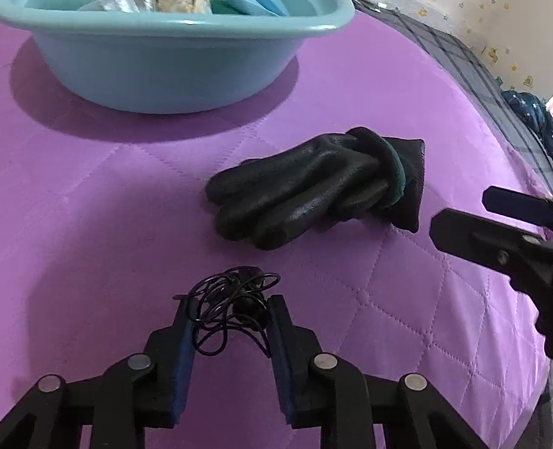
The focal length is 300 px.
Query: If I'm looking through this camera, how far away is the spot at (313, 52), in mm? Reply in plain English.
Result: In this image, the depth of the spot at (313, 52) is roughly 288 mm.
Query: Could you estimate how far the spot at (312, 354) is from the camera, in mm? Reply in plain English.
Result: The spot at (312, 354) sits 85 mm from the camera.
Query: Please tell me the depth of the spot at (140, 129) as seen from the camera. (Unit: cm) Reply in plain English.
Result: The z-distance from the camera to the spot at (140, 129) is 17.7 cm.
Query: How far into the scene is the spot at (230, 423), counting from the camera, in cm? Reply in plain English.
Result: From the viewpoint of this photo, the spot at (230, 423) is 12.1 cm away.
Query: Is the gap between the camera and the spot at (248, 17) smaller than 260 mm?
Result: yes
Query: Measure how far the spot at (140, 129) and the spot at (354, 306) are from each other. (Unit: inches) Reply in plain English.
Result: The distance of the spot at (140, 129) from the spot at (354, 306) is about 6.9 in.
